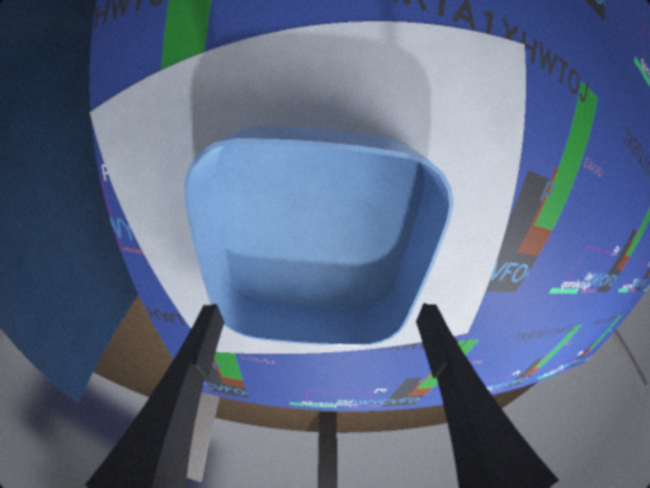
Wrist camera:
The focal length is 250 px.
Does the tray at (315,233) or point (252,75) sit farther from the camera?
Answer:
the tray at (315,233)
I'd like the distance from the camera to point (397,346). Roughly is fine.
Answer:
roughly 296 millimetres
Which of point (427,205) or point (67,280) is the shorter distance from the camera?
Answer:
point (427,205)
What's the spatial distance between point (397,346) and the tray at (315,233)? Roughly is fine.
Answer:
roughly 199 millimetres
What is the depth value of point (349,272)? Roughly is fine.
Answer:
roughly 219 millimetres
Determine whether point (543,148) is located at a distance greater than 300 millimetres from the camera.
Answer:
no
